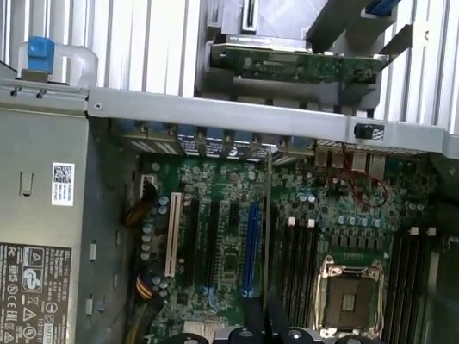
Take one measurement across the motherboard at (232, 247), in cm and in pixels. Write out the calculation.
Actual size ~ 27.8 cm
Edges: (139, 249), (393, 244)
Apparent size = sqrt((393 - 139)**2 + (249 - 244)**2) = 254 px
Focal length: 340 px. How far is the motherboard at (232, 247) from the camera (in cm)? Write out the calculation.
Distance = focal length * actual size / apparent size = 340 * 27.8 / 254 = 37.2 cm
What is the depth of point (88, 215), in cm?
21.9
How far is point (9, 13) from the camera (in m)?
0.348
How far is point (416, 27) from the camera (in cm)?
25.8
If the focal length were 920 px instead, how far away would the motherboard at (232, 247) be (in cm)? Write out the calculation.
Distance = focal length * actual size / apparent size = 920 * 27.8 / 254 = 100.7 cm
